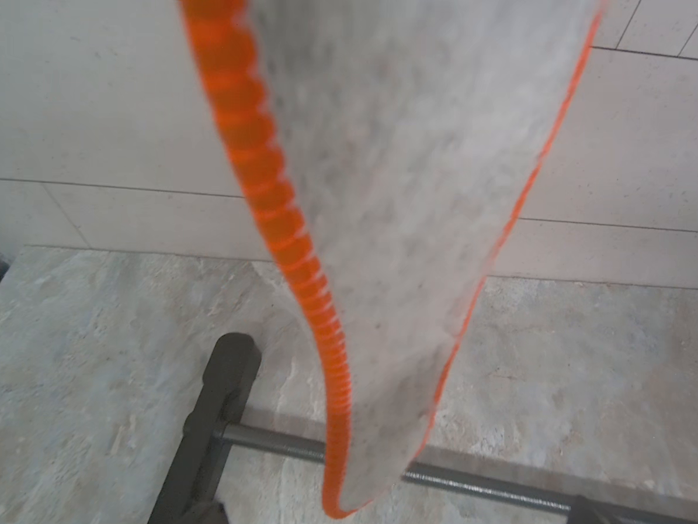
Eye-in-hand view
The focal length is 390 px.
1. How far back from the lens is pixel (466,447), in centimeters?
Maybe 26 centimeters.
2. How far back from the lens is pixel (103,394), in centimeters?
Maybe 29 centimeters.
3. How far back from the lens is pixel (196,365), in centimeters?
Maybe 30 centimeters.
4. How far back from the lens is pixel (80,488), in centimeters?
Maybe 26 centimeters.
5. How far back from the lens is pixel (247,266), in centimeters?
Maybe 35 centimeters.
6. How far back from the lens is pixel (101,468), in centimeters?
Maybe 26 centimeters.
